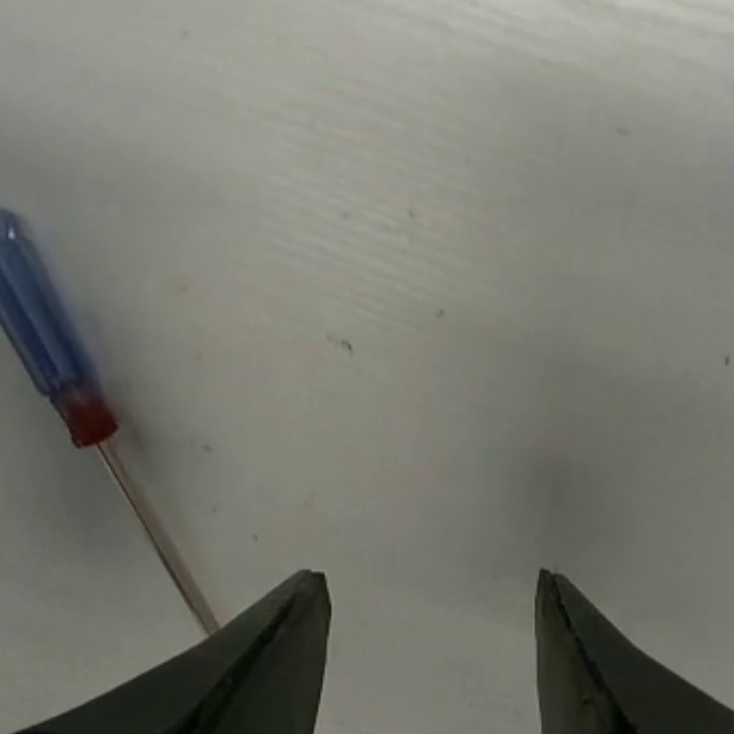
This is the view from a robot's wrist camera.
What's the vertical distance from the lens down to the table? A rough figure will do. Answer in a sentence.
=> The camera is at 233 mm.
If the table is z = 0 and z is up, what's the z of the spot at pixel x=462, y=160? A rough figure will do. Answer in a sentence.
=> Its height is 0 mm.
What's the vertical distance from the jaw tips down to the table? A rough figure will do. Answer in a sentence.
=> The tips are 113 mm up.
